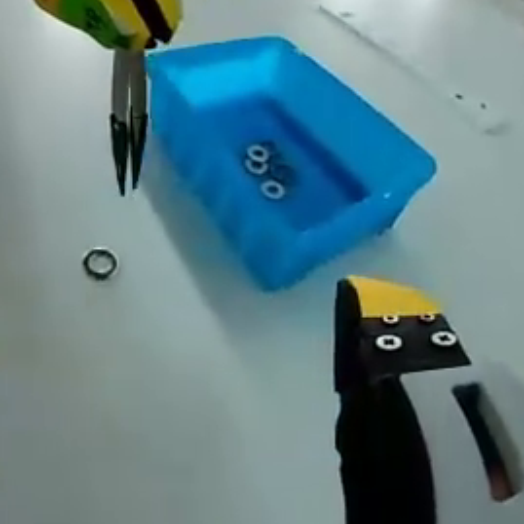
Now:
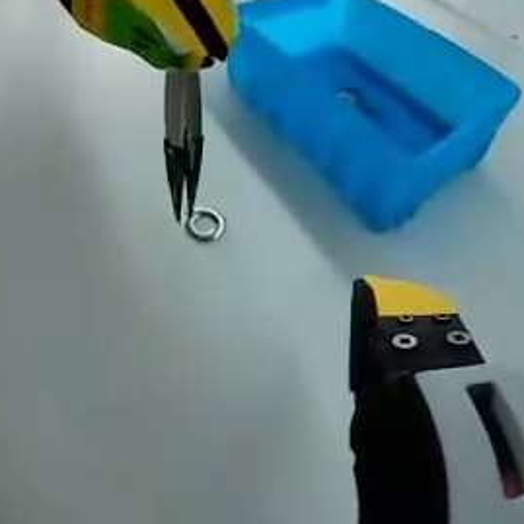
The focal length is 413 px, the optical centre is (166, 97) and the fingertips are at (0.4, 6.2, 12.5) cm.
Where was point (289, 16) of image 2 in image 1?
[212, 67]
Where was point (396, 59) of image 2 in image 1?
[320, 116]
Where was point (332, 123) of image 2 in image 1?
[230, 184]
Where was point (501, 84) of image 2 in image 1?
[418, 158]
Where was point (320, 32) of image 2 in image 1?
[247, 81]
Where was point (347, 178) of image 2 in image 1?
[243, 236]
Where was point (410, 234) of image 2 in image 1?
[304, 293]
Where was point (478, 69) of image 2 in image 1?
[398, 139]
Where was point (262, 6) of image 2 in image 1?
[184, 56]
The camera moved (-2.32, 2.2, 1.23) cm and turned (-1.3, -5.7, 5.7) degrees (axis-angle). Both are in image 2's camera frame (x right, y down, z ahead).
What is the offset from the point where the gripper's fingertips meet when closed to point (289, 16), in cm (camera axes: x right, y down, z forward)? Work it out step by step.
In image 1: (212, 67)
Lens distortion: too large to triangulate
Depth by eye ≈ 28.1 cm
Right of the camera ≈ 8.7 cm
Down from the camera ≈ -5.7 cm
Offset = (right, down, depth) − fingertips = (8.7, -5.7, 28.1) − (0.4, 6.2, 12.5) = (8.3, -11.9, 15.6) cm
Between the fingers? no
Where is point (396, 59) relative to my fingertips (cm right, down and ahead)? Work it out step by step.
In image 1: (320, 116)
Lens distortion: too large to triangulate
Depth by eye ≈ 26.1 cm
Right of the camera ≈ 16.4 cm
Down from the camera ≈ -2.7 cm
Offset = (right, down, depth) − fingertips = (16.4, -2.7, 26.1) − (0.4, 6.2, 12.5) = (16.0, -8.9, 13.6) cm
Between the fingers? no
